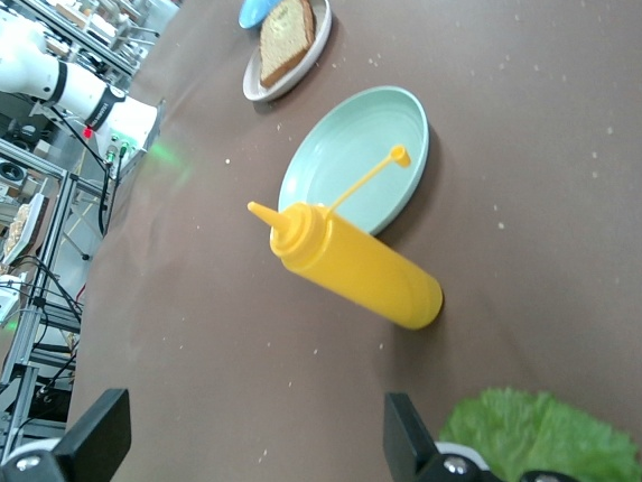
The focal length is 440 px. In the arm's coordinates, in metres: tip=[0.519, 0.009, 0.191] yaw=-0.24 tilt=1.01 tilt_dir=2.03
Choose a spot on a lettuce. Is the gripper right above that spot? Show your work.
Lettuce: at (522, 432)
Spot straight below the gripper: (481, 450)
Error right in the image ≈ 0.027 m
Error up in the image ≈ 0.007 m
Image right, in the arm's axes = (cos(yaw), sin(yaw)) = (cos(-0.24), sin(-0.24)) = (0.971, -0.238)
Image up, in the arm's axes = (-sin(yaw), cos(yaw)) = (0.238, 0.971)
Move = error right × image right + error up × image up = 0.027 × (0.971, -0.238) + 0.007 × (0.238, 0.971) = (0.028, 0.000) m
Goal = tip + move = (0.519, 0.009) + (0.028, 0.000) = (0.547, 0.009) m
Distance to move = √(0.028² + 0.000²) = 0.028 m
Lined up (within 0.02 m)? 0.028 ≥ 0.02, so no
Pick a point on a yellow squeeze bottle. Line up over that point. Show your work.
Yellow squeeze bottle: at (317, 244)
Spot straight below the gripper: (481, 450)
Error right in the image ≈ -0.016 m
Error up in the image ≈ 0.105 m
Image right, in the arm's axes = (cos(yaw), sin(yaw)) = (cos(-0.24), sin(-0.24)) = (0.971, -0.238)
Image up, in the arm's axes = (-sin(yaw), cos(yaw)) = (0.238, 0.971)
Move = error right × image right + error up × image up = -0.016 × (0.971, -0.238) + 0.105 × (0.238, 0.971) = (0.009, 0.106) m
Goal = tip + move = (0.519, 0.009) + (0.009, 0.106) = (0.528, 0.115) m
Distance to move = √(0.009² + 0.106²) = 0.106 m
Already lined up (within 0.02 m)? 0.106 ≥ 0.02, so no
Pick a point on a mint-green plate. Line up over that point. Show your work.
Mint-green plate: at (382, 118)
Spot straight below the gripper: (481, 450)
Error right in the image ≈ -0.024 m
Error up in the image ≈ 0.337 m
Image right, in the arm's axes = (cos(yaw), sin(yaw)) = (cos(-0.24), sin(-0.24)) = (0.971, -0.238)
Image up, in the arm's axes = (-sin(yaw), cos(yaw)) = (0.238, 0.971)
Move = error right × image right + error up × image up = -0.024 × (0.971, -0.238) + 0.337 × (0.238, 0.971) = (0.057, 0.333) m
Goal = tip + move = (0.519, 0.009) + (0.057, 0.333) = (0.576, 0.342) m
Distance to move = √(0.057² + 0.333²) = 0.338 m
Already lined up (within 0.02 m)? 0.338 ≥ 0.02, so no
